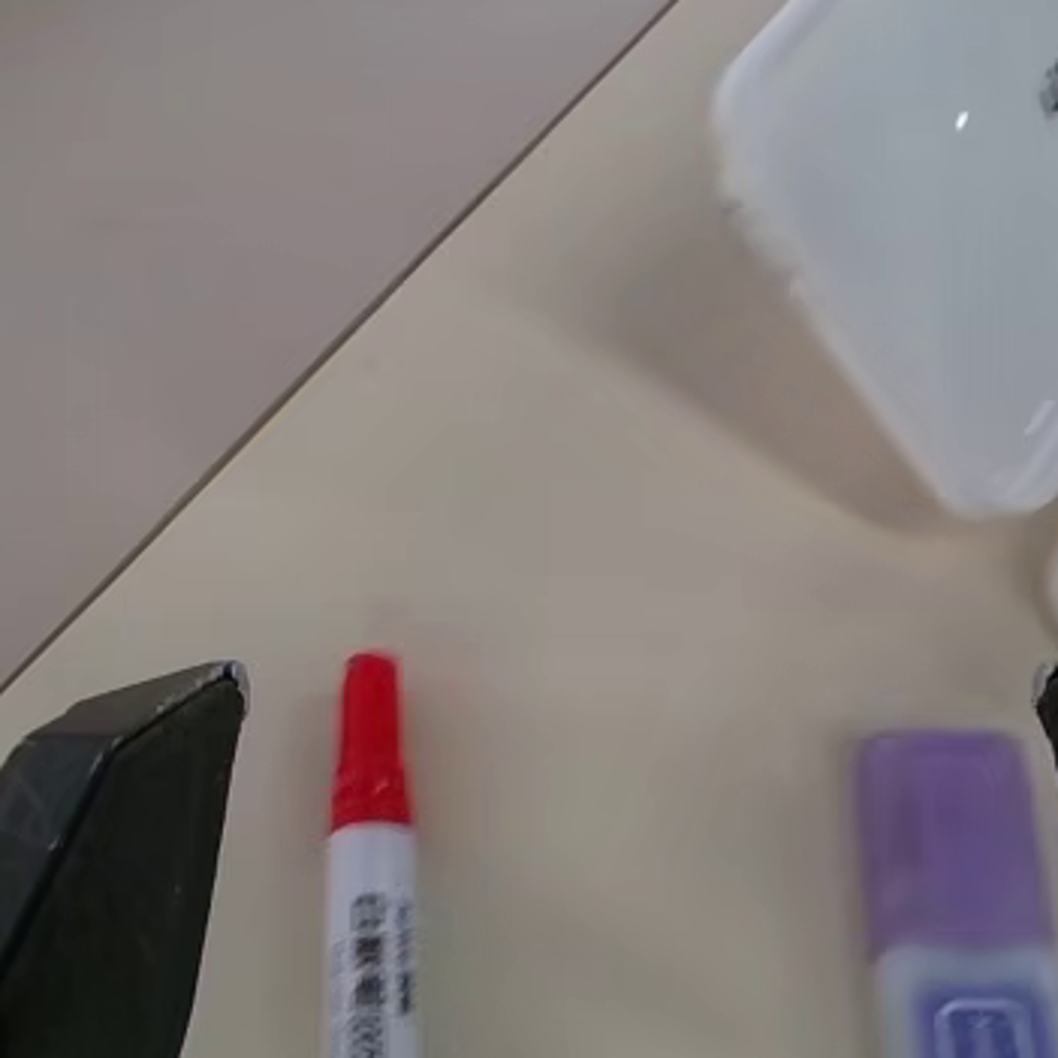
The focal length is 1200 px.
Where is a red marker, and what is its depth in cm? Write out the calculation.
Location: (369, 1017)
Endpoints: (330, 984), (414, 984)
Span in the image = 414 - 330 = 84 px
Real span ≈ 1.2 cm
Depth = focal length × real span / span in the image = 1200 × 1.2 / 84 = 17.1 cm
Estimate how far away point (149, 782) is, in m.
0.081
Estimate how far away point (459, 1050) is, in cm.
17.8
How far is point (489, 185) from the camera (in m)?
0.269
